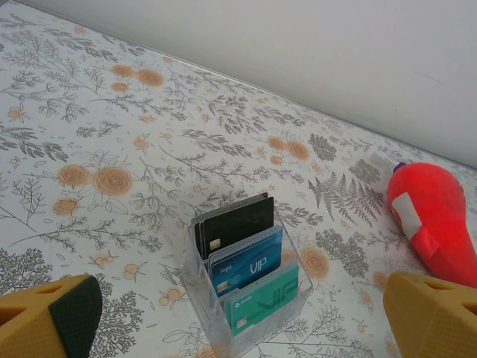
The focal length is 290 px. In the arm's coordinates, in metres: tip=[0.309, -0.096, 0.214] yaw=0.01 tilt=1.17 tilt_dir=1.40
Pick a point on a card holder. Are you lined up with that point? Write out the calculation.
Card holder: at (229, 344)
Going straight down, the gripper lands: below the picture
Error right in the picture ≈ 0.063 m
Error up in the picture ≈ 0.018 m
Picture right, in the arm's axes = (cos(yaw), sin(yaw)) = (cos(0.01), sin(0.01)) = (1.000, 0.010)
Picture up, in the arm's axes = (-sin(yaw), cos(yaw)) = (-0.010, 1.000)
Move = error right * picture right + error up * picture up = 0.063 * (1.000, 0.010) + 0.018 * (-0.010, 1.000) = (0.063, 0.019) m
New position = tip + move = (0.309, -0.096) + (0.063, 0.019) = (0.372, -0.077) m
Distance to move = sqrt(0.063^2 + 0.019^2) = 0.066 m
Lined up (within 0.02 m)? 0.066 >= 0.02, so no
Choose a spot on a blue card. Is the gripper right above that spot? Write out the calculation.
Blue card: at (247, 260)
Going straight down, the gripper lands: below the picture
Error right in the picture ≈ 0.070 m
Error up in the picture ≈ 0.084 m
Picture right, in the arm's axes = (cos(yaw), sin(yaw)) = (cos(0.01), sin(0.01)) = (1.000, 0.010)
Picture up, in the arm's axes = (-sin(yaw), cos(yaw)) = (-0.010, 1.000)
Move = error right * picture right + error up * picture up = 0.070 * (1.000, 0.010) + 0.084 * (-0.010, 1.000) = (0.069, 0.085) m
New position = tip + move = (0.309, -0.096) + (0.069, 0.085) = (0.378, -0.011) m
Distance to move = sqrt(0.069^2 + 0.085^2) = 0.109 m
Lined up (within 0.02 m)? 0.109 >= 0.02, so no
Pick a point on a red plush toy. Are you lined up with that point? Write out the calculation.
Red plush toy: at (426, 198)
Going straight down, the gripper lands: below the picture
Error right in the picture ≈ 0.338 m
Error up in the picture ≈ 0.209 m
Picture right, in the arm's axes = (cos(yaw), sin(yaw)) = (cos(0.01), sin(0.01)) = (1.000, 0.010)
Picture up, in the arm's axes = (-sin(yaw), cos(yaw)) = (-0.010, 1.000)
Move = error right * picture right + error up * picture up = 0.338 * (1.000, 0.010) + 0.209 * (-0.010, 1.000) = (0.336, 0.212) m
New position = tip + move = (0.309, -0.096) + (0.336, 0.212) = (0.645, 0.116) m
Distance to move = sqrt(0.336^2 + 0.212^2) = 0.397 m
Lined up (within 0.02 m)? 0.397 >= 0.02, so no
